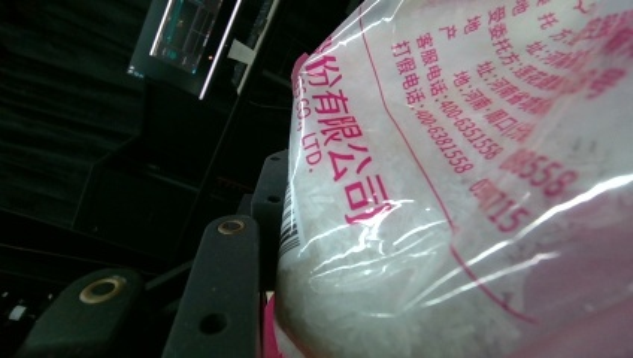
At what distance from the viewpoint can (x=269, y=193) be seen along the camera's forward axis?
9.1 centimetres

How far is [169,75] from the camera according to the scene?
147.0 cm

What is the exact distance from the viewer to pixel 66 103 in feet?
6.430

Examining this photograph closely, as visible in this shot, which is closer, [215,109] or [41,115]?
[215,109]

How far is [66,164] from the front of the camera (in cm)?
207.6

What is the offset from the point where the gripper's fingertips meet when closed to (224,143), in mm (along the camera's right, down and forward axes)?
(-344, -131, 1072)

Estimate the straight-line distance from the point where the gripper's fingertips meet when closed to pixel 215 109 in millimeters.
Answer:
1590

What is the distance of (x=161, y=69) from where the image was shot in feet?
4.788

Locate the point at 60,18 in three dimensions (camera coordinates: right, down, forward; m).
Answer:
(-1.447, -0.910, 1.819)

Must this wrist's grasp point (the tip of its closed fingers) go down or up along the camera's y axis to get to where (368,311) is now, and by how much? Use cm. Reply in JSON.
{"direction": "down", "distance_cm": 2.4}

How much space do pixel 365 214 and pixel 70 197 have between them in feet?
8.686

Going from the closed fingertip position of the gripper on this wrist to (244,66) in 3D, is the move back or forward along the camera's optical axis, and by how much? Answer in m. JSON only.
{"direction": "forward", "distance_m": 1.188}

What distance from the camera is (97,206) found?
1541 mm

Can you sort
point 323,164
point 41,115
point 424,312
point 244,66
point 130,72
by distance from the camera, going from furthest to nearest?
point 41,115, point 130,72, point 244,66, point 323,164, point 424,312

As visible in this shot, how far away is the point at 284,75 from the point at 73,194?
1643 mm

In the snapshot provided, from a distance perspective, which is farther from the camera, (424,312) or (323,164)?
(323,164)

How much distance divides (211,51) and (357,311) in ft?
5.195

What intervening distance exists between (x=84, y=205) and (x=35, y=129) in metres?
0.904

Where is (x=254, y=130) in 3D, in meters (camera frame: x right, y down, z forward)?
(-0.331, -0.261, 1.738)

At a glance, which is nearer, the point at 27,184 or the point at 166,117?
the point at 166,117

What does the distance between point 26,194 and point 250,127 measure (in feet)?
5.415

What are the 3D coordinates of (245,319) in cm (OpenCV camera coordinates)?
(-1.1, 2.2, 5.1)

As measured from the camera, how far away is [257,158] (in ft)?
5.992

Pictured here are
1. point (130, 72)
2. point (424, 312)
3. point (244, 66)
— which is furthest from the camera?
point (130, 72)

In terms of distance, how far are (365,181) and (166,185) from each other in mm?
1660

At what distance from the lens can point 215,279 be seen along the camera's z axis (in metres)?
0.058

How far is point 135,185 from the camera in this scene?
60.64 inches
